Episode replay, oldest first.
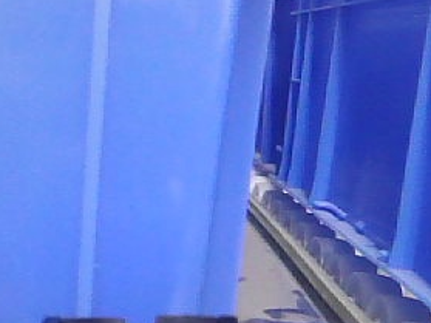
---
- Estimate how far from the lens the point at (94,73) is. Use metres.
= 0.176
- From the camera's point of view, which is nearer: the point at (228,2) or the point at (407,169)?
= point at (228,2)
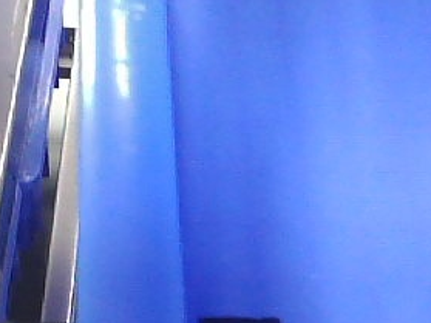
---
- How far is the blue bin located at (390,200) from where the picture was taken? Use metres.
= 0.290
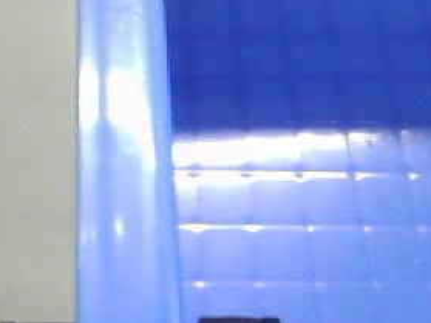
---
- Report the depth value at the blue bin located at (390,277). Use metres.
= 0.285
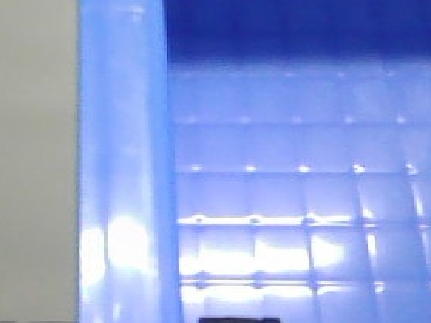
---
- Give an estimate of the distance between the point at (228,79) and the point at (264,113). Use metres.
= 0.024
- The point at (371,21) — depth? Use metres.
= 0.326
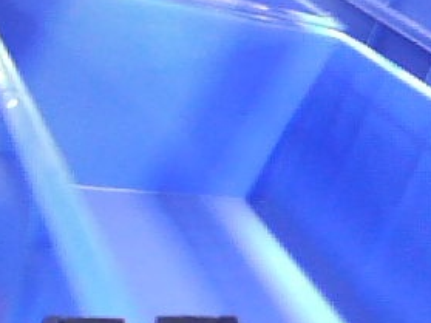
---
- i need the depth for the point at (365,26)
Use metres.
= 0.849
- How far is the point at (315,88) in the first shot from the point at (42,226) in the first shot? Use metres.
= 0.371
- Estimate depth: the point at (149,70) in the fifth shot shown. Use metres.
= 0.578
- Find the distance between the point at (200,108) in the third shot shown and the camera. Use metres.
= 0.304
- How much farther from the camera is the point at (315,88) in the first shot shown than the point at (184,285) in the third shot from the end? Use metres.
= 0.244
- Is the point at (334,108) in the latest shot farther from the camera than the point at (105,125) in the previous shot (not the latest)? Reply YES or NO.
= YES.
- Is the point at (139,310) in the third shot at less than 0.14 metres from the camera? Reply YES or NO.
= YES.
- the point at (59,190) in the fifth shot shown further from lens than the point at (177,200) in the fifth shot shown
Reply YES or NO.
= NO.
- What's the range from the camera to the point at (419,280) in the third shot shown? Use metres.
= 0.286
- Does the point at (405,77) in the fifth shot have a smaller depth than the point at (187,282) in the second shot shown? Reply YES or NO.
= NO.
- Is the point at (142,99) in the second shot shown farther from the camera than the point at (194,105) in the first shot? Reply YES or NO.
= NO.
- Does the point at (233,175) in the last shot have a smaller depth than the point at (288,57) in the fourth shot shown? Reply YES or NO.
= NO.
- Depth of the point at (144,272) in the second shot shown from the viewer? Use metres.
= 0.100
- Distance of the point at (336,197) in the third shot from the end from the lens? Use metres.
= 0.297
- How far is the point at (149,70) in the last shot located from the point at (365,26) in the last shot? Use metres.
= 0.351
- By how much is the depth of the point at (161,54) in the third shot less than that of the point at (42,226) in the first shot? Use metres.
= 0.072
